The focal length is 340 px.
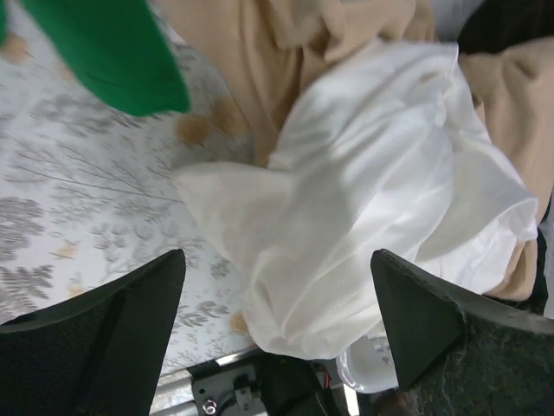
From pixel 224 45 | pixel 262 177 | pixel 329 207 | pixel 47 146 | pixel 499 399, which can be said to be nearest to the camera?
pixel 499 399

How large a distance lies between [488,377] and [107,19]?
0.12 metres

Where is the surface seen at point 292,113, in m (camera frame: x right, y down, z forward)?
(0.007, -0.058, 0.200)

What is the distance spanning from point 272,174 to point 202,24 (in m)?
0.13

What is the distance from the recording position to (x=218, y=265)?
1.116 feet

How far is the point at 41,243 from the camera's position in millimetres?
293

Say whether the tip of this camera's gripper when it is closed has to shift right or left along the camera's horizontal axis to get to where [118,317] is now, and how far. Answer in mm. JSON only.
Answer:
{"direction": "left", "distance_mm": 41}

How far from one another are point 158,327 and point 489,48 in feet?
1.03

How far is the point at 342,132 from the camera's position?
0.18 m

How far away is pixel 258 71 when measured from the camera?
232 millimetres

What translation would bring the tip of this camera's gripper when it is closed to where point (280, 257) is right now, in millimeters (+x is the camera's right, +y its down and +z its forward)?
(1, 9, 56)

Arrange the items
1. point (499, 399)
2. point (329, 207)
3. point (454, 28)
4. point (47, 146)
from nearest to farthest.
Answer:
point (499, 399)
point (329, 207)
point (47, 146)
point (454, 28)

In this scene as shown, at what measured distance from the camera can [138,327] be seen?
0.329 feet

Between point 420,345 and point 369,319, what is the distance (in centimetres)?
10.6

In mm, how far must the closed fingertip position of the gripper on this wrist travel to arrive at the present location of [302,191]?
50

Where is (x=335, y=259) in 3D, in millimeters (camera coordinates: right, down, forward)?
(31, 27, 190)

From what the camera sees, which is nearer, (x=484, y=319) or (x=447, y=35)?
(x=484, y=319)

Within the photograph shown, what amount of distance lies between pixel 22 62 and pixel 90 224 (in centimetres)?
13.7

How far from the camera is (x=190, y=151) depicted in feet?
1.01

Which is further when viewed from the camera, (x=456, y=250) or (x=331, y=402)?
(x=331, y=402)

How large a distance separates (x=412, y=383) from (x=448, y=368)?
0.087 ft

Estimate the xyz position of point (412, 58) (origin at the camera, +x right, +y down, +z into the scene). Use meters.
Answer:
(0.086, -0.100, 0.219)

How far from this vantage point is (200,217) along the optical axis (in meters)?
0.29

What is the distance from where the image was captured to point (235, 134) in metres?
0.32

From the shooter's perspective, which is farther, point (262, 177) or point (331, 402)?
point (331, 402)

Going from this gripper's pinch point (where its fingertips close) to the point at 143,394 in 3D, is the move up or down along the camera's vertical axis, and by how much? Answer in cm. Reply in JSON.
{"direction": "down", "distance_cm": 3.8}

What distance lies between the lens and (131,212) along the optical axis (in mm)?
307
